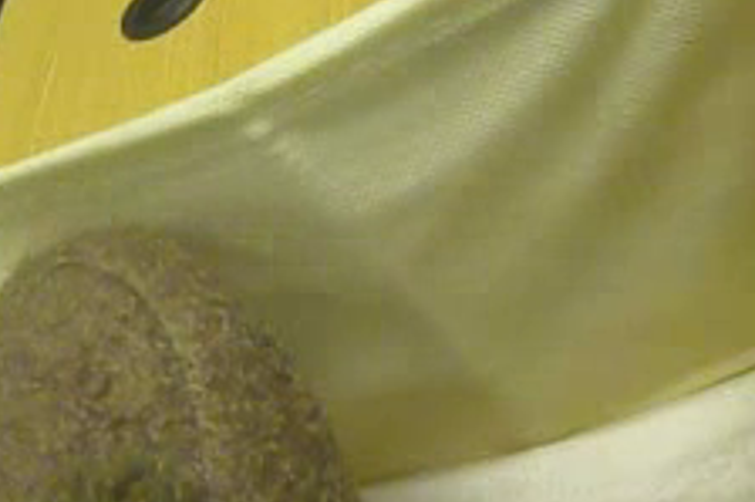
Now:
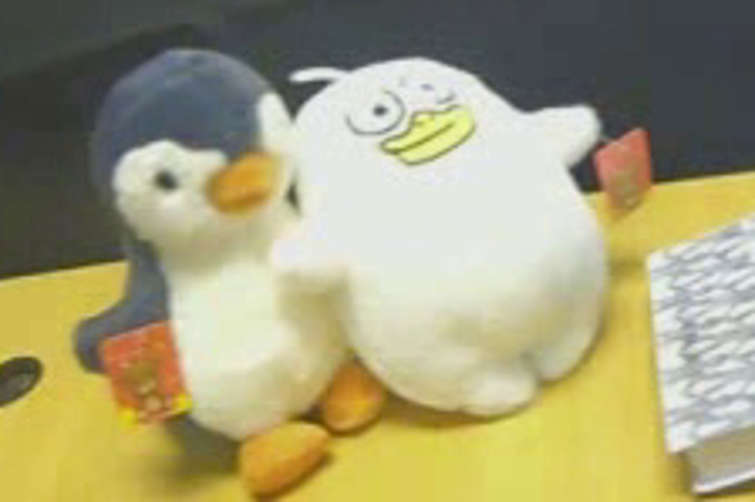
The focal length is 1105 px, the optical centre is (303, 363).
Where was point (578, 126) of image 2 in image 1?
out of view
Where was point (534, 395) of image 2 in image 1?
out of view
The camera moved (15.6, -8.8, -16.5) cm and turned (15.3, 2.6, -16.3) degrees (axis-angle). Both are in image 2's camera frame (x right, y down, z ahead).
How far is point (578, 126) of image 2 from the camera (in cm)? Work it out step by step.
Match in image 1: out of view, so can't triangulate
Estimated depth ≈ 56.1 cm
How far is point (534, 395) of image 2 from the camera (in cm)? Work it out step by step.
Match in image 1: out of view, so can't triangulate
Estimated depth ≈ 55.7 cm
